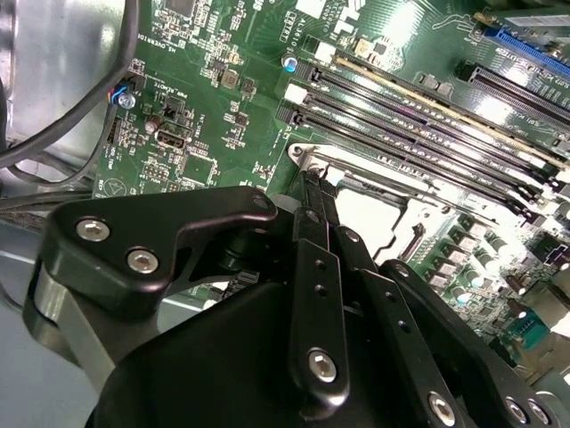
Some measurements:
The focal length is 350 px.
Q: Compared with the surface at (473, 185), is the surface at (20, 391) farther from the camera? True or false?
A: False
Q: Tell me the distance from the camera to the surface at (240, 133). [mm] Leave out the unit.
A: 181
Q: Depth check: is the surface at (515, 254) in front of the surface at (69, 399) from the camera's point of view? True or false?
A: False
Q: Determine whether the surface at (212, 324) is located at a distance greater than 200 millimeters from the camera. True or false?
A: False
Q: distance between the surface at (515, 254) and the surface at (212, 324), in mm? Leave out the unit.
A: 219
